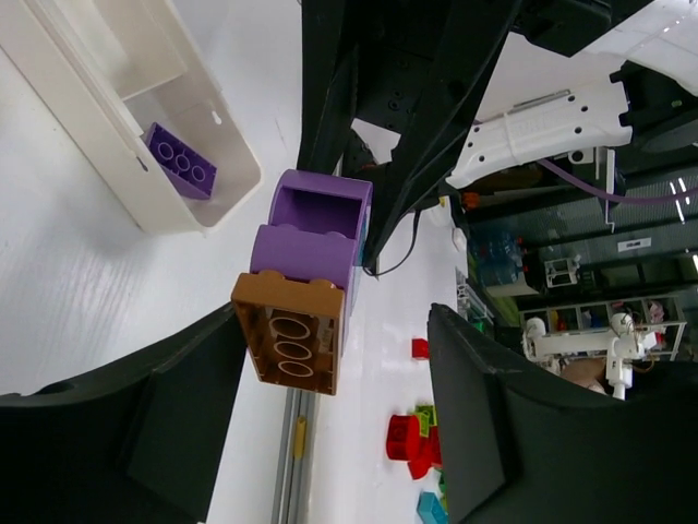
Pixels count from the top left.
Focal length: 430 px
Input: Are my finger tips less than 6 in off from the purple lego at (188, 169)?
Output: no
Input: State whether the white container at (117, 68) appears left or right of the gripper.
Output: left
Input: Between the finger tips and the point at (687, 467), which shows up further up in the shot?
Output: the finger tips
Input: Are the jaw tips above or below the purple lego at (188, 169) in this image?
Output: below
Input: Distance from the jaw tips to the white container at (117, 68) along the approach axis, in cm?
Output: 23.3 cm
